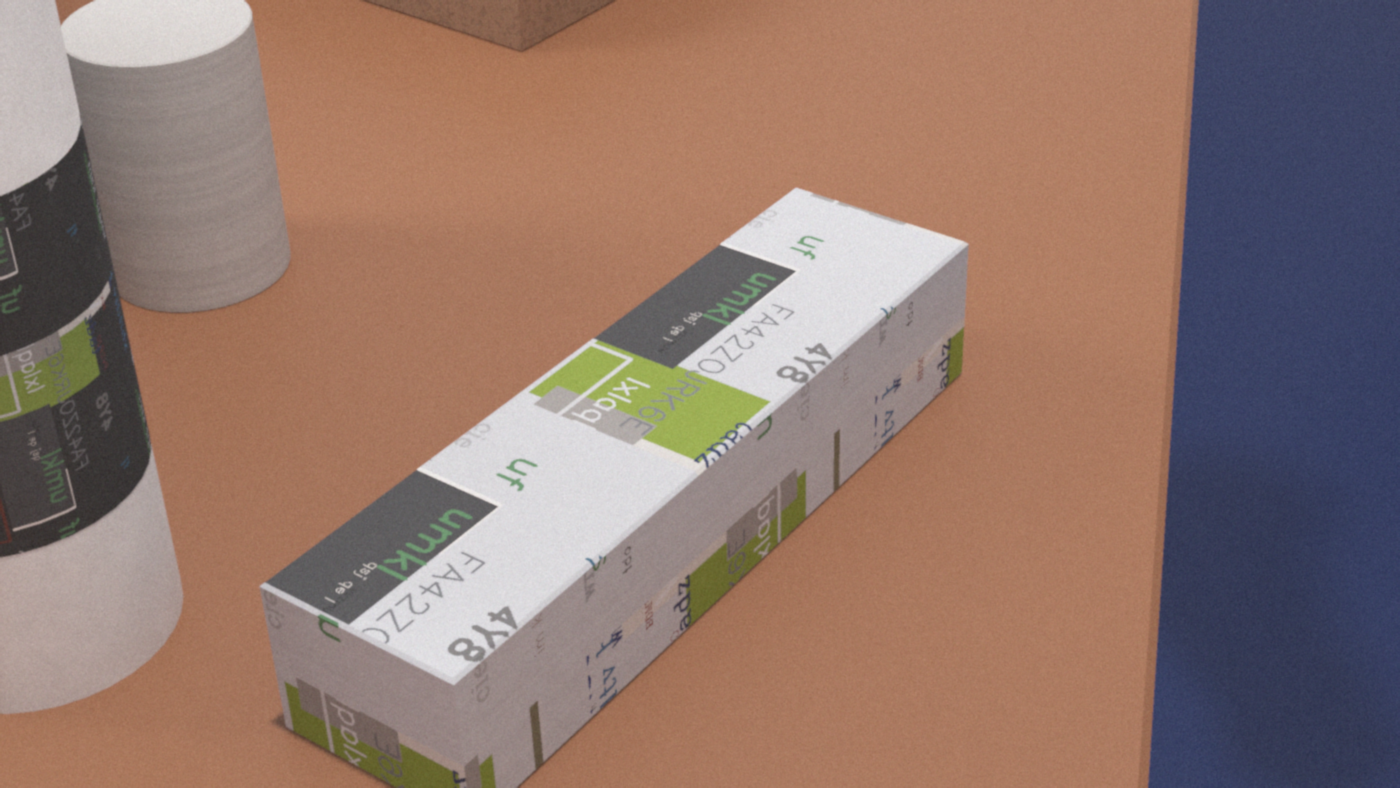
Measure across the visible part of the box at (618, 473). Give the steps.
True size ≈ 6.1 cm
Endpoints: (545, 375), (714, 602)
Apparent size = √((714 − 545)² + (602 − 375)²) = 283 px
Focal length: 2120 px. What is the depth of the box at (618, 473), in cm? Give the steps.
Depth = focal length × true size ÷ apparent size = 2120 × 6.1 ÷ 283 = 45.7 cm
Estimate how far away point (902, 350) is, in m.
0.490
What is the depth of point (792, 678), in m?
0.434
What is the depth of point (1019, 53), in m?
0.669
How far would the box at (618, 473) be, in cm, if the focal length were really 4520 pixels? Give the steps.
Depth = focal length × true size ÷ apparent size = 4520 × 6.1 ÷ 283 = 97.4 cm
